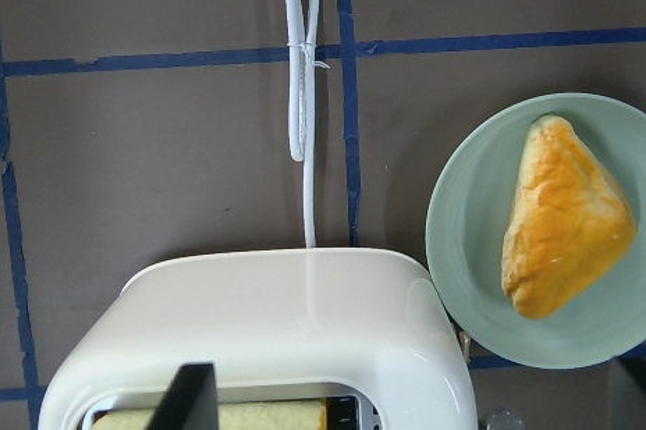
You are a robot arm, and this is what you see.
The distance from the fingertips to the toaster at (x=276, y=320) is 0.202 m.
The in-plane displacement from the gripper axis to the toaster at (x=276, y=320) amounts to 0.059 m to the left and 0.056 m down.
